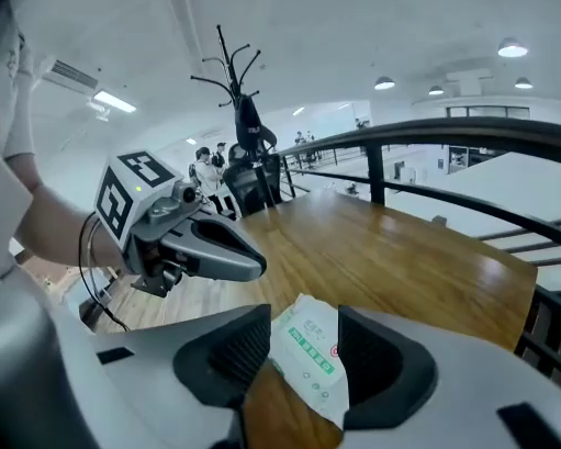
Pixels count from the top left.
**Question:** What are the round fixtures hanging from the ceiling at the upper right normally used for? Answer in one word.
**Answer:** Lighting

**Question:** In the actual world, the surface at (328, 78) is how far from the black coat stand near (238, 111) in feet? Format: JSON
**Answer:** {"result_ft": 14.8}

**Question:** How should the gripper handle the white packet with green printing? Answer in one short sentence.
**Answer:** Pinch it gently by an edge so it doesn't tear or get crushed.

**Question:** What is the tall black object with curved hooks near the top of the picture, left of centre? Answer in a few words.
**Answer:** A coat stand

